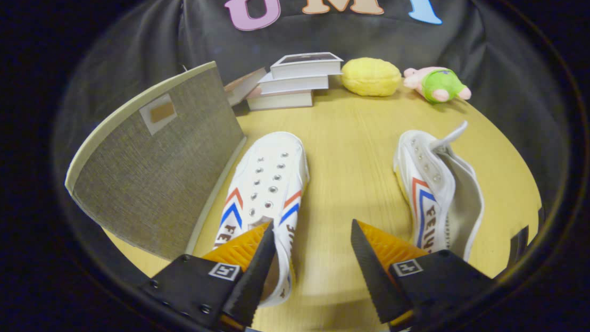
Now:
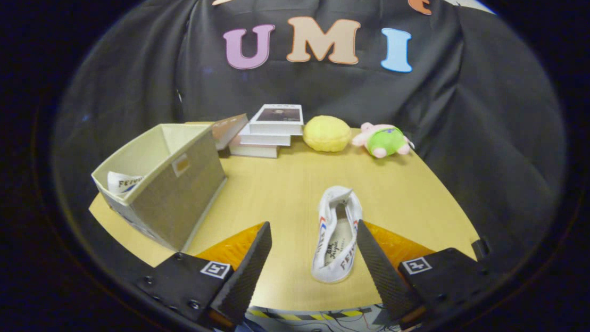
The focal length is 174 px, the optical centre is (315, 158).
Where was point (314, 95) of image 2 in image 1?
[341, 45]
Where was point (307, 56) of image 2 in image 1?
[325, 7]
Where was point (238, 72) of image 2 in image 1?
[247, 34]
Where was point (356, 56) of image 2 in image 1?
[380, 7]
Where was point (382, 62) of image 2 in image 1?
[410, 13]
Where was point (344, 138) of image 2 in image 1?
[395, 78]
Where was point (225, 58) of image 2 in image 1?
[231, 23]
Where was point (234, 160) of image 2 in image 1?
[255, 116]
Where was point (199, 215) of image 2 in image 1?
[205, 194]
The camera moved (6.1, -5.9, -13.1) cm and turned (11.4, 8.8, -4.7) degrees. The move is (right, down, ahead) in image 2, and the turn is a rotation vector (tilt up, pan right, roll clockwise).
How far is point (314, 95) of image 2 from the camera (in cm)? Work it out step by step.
Same point in image 1: (341, 45)
Lens distortion: too large to triangulate
Depth ≈ 88.1 cm
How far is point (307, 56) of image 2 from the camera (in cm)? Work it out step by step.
Same point in image 1: (325, 7)
Lens distortion: too large to triangulate
Depth ≈ 75.9 cm
